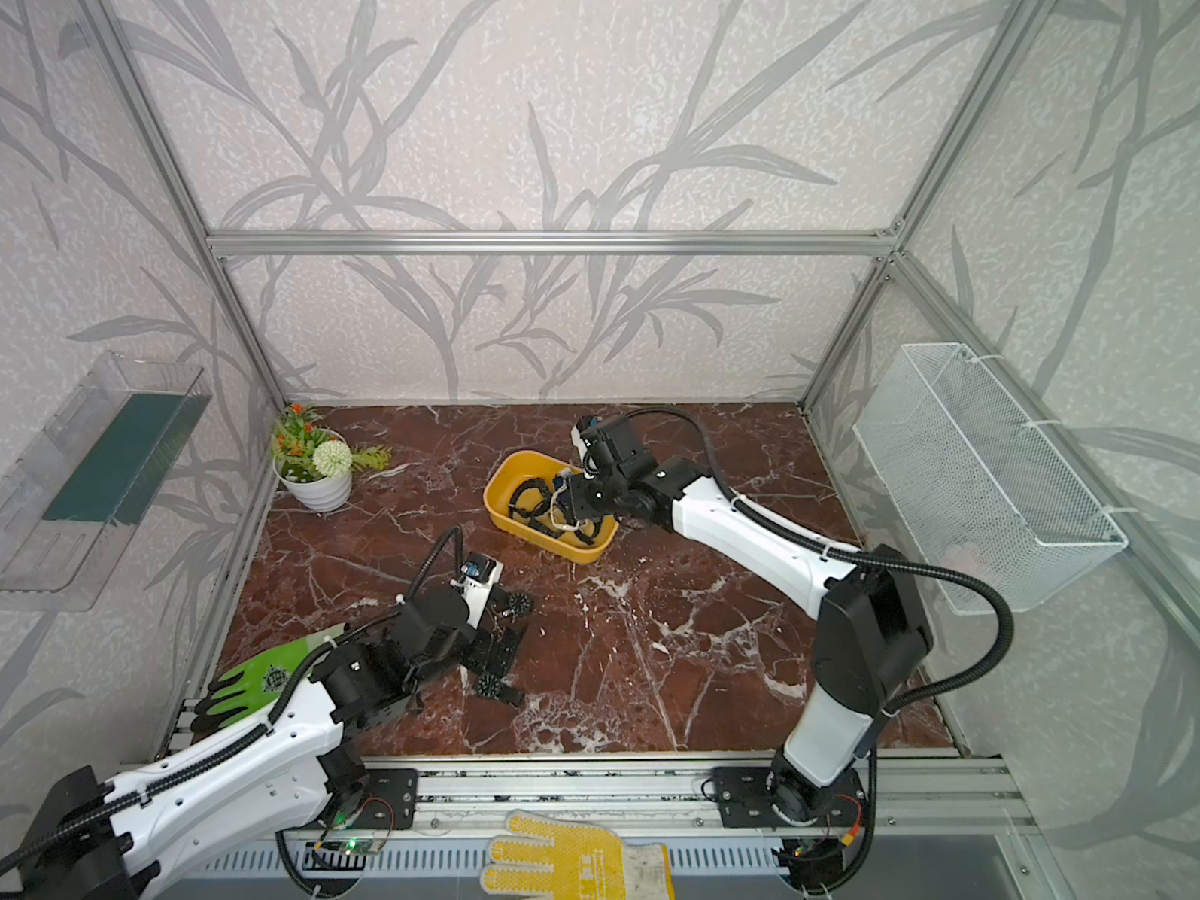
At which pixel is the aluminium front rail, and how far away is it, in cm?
(359, 798), 66.6 cm
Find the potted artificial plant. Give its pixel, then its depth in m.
(314, 465), 0.940 m
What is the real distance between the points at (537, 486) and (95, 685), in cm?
71.5
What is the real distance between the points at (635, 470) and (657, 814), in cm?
46.9
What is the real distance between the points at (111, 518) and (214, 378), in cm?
49.1
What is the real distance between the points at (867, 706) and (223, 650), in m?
0.89
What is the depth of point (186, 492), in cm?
94.2
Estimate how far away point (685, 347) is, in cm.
117.0
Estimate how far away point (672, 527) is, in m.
0.63
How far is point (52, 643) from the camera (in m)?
0.68
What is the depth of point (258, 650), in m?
0.88
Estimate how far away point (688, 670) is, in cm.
86.5
